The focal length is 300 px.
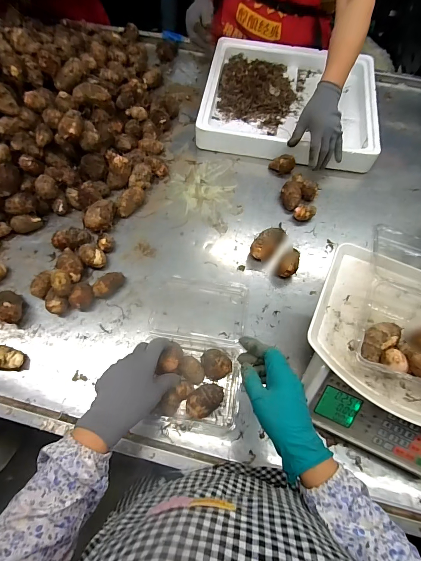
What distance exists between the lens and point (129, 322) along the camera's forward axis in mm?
572

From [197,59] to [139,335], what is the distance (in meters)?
0.905

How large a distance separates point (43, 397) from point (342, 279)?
54.3cm

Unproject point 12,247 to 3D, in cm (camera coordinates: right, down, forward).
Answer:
(-42.9, -7.1, 64.4)

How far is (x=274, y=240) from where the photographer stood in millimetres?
603

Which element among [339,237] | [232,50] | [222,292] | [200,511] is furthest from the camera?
[232,50]

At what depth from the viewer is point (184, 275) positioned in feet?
2.009

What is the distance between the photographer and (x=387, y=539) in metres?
0.297

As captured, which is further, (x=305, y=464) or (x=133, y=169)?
(x=133, y=169)

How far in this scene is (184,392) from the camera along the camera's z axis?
1.614ft

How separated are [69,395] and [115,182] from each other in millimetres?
466

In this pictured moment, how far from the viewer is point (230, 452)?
484 mm

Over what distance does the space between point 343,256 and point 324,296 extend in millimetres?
93

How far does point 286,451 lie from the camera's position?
13.00 inches

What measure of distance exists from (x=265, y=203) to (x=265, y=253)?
154mm

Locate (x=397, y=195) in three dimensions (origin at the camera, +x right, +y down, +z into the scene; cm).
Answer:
(46.2, -21.1, 73.6)

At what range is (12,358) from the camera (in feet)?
1.705

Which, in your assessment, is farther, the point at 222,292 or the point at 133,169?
the point at 133,169

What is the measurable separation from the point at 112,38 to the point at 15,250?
70.3cm

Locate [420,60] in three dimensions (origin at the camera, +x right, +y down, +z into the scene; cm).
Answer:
(66.2, -69.1, 93.7)

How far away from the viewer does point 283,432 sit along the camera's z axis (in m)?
0.337

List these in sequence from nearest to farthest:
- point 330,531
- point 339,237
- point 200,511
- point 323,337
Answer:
point 200,511 < point 330,531 < point 323,337 < point 339,237

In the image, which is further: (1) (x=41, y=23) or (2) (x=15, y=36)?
(1) (x=41, y=23)
